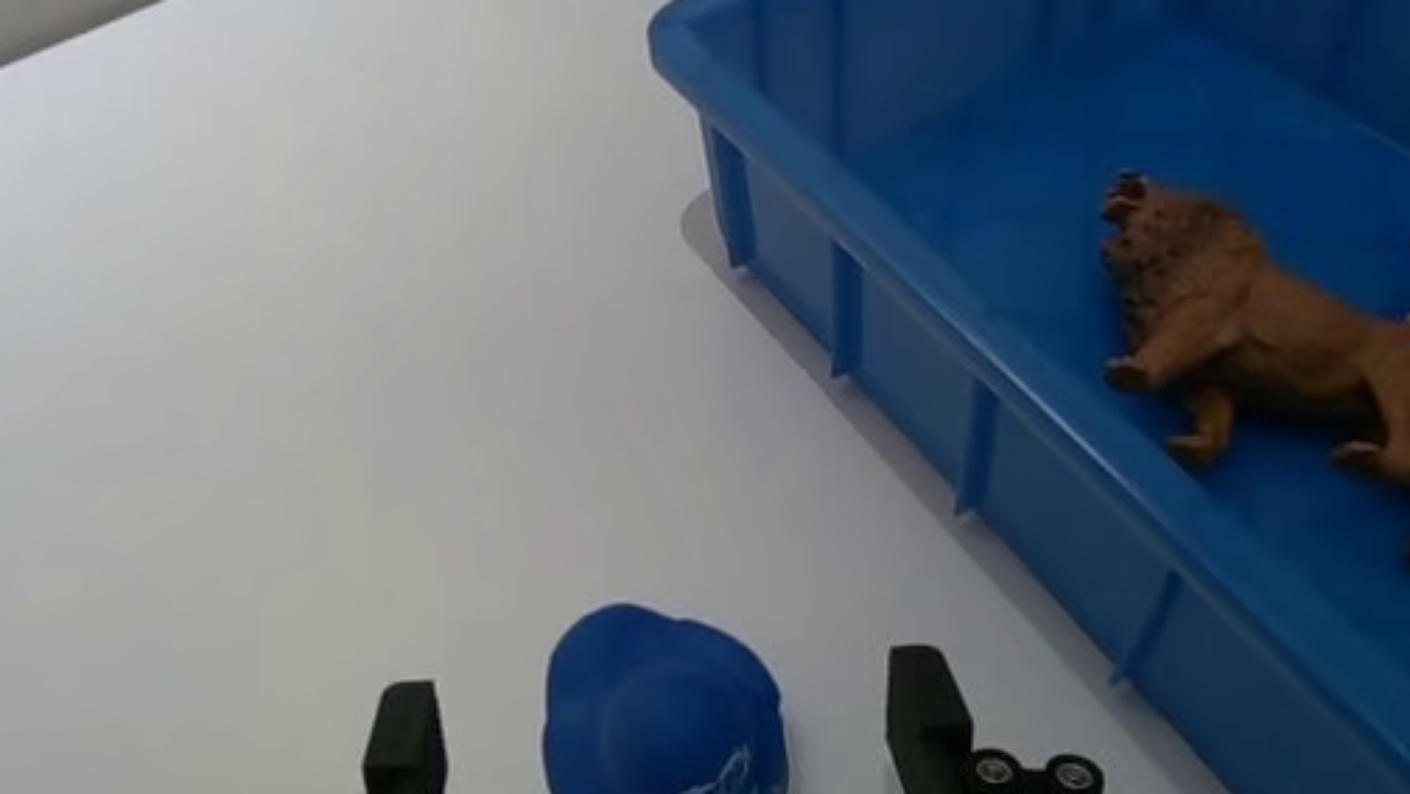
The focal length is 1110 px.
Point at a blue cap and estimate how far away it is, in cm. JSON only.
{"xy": [664, 739], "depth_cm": 18.2}
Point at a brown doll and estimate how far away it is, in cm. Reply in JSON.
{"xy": [1229, 331], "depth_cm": 22.9}
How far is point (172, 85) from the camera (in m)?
0.402
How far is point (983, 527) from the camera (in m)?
0.244
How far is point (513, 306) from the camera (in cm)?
30.7
